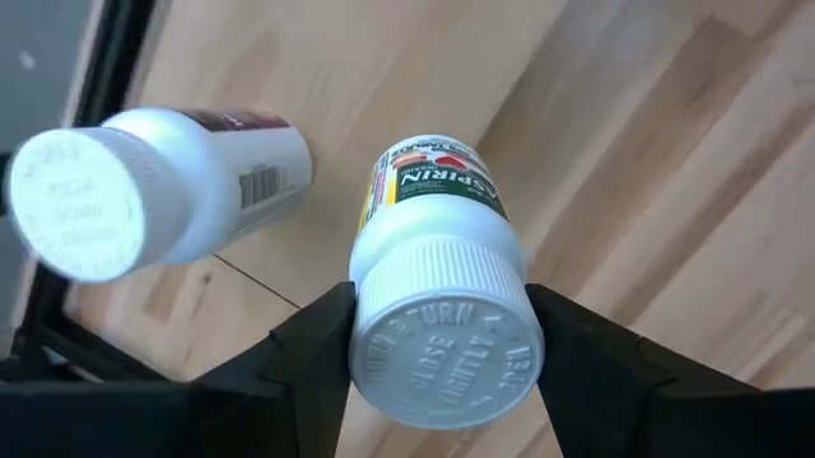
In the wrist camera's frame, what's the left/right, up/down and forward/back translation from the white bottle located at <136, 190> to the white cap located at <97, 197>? 0.5 in to the left; 0.1 in down; 0.1 in back
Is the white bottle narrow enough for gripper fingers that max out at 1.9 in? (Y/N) N
